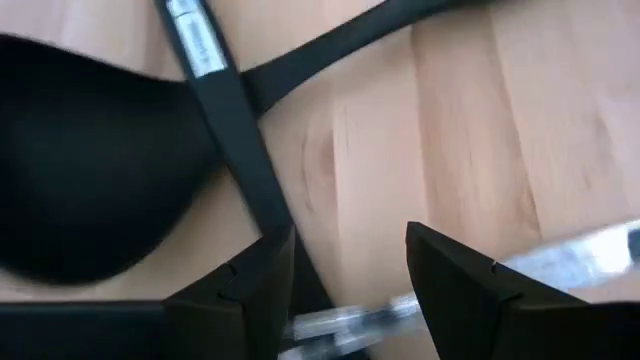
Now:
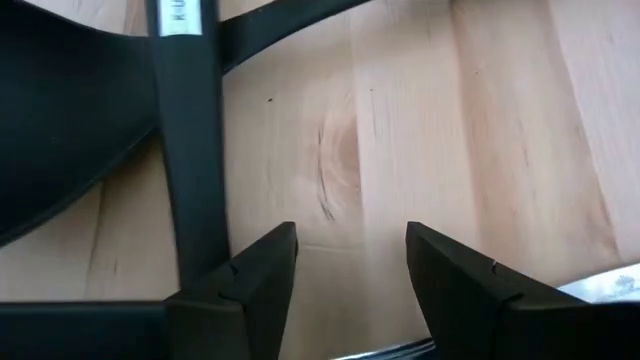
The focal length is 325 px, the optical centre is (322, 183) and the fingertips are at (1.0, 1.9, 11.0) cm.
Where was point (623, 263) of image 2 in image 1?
[544, 239]
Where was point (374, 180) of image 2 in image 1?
[346, 180]
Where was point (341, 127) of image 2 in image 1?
[320, 139]
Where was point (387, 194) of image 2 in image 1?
[357, 191]
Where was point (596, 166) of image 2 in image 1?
[527, 166]
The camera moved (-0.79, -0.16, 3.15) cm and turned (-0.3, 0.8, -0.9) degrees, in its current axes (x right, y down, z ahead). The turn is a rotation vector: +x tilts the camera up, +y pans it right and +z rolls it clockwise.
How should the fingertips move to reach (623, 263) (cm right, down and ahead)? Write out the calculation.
Same point in image 1: (544, 239)
Lens distortion: small
With the camera's turn undone = (544, 239) rotated by (0.3, -0.8, 0.9) degrees = (536, 240)
Parallax in x = 536 − 623 = -87 px
Pixels from centre = 536 − 322 = 214 px
Depth = (focal length × move right − pixels from centre × move ahead) ÷ parallax = (325 × (-0.79) − 214 × 3.15) ÷ (-87) = (-256.75 − 674.1) ÷ (-87) = -930.85 ÷ (-87) = 10.7 cm
Right of the camera = (x − centre x) × depth ÷ focal length = (623 − 322) × 10.7 ÷ 325 = 9.9 cm
Down from the camera = (y − centre y) × depth ÷ focal length = (263 − 183) × 10.7 ÷ 325 = 2.6 cm
From the fingertips = (right, down, depth) − fingertips = (9.9, 2.6, 10.7) − (1.0, 1.9, 11.0) = (8.9, 0.7, -0.3) cm
Would closing now pinch that exact spot? no
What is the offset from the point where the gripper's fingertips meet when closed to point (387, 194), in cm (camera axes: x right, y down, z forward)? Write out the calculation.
Same point in image 1: (357, 191)
Lens distortion: small
With the camera's turn undone = (357, 191) rotated by (0.3, -0.8, 0.9) degrees = (352, 190)
Parallax in x = 352 − 387 = -35 px
Pixels from centre = 352 − 322 = 30 px
Depth = (focal length × move right − pixels from centre × move ahead) ÷ parallax = (325 × (-0.79) − 30 × 3.15) ÷ (-35) = (-256.75 − 94.5) ÷ (-35) = -351.25 ÷ (-35) = 10.0 cm
Right of the camera = (x − centre x) × depth ÷ focal length = (387 − 322) × 10.0 ÷ 325 = 2.0 cm
Down from the camera = (y − centre y) × depth ÷ focal length = (194 − 183) × 10.0 ÷ 325 = 0.3 cm
From the fingertips = (right, down, depth) − fingertips = (2.0, 0.3, 10.0) − (1.0, 1.9, 11.0) = (1.0, -1.6, -1.0) cm
Would closing now pinch that exact spot? maybe
